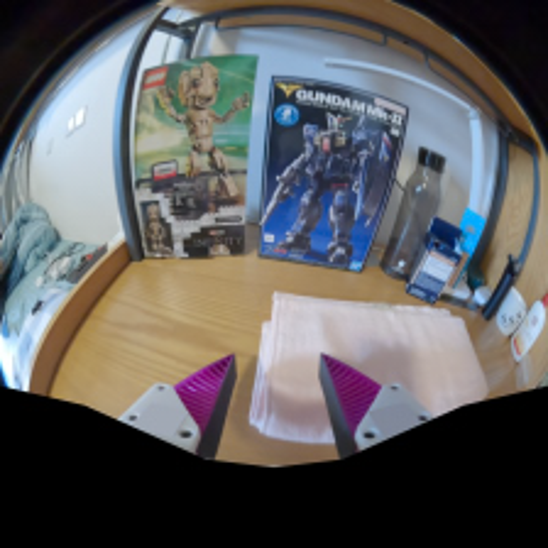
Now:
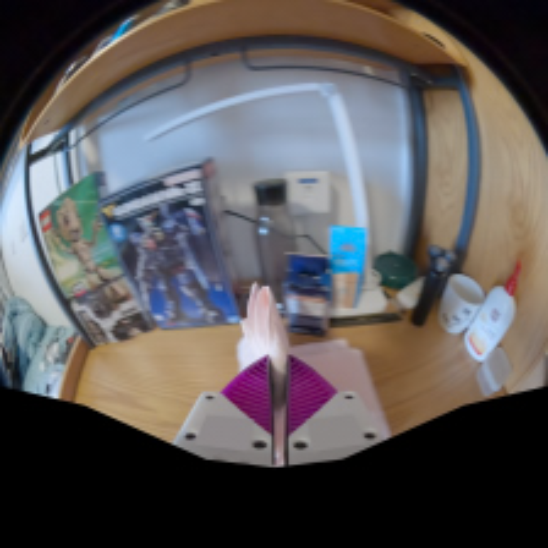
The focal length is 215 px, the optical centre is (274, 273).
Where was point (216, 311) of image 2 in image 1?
[345, 250]
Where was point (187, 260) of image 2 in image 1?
[356, 180]
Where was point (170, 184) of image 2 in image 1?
[377, 104]
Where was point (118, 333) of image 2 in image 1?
[192, 247]
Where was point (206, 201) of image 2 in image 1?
[401, 137]
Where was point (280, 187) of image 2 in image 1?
[441, 159]
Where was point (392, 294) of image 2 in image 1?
[473, 289]
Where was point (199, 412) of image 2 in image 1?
on the gripper
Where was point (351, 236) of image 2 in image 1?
[475, 220]
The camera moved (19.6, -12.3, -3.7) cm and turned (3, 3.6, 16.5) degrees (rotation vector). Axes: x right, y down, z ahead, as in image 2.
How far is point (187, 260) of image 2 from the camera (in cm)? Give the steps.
Match in image 1: (356, 180)
Lens distortion: too large to triangulate
Depth by eye ≈ 31.9 cm
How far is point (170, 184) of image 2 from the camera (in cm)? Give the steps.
Match in image 1: (377, 104)
Lens distortion: too large to triangulate
Depth by eye ≈ 24.3 cm
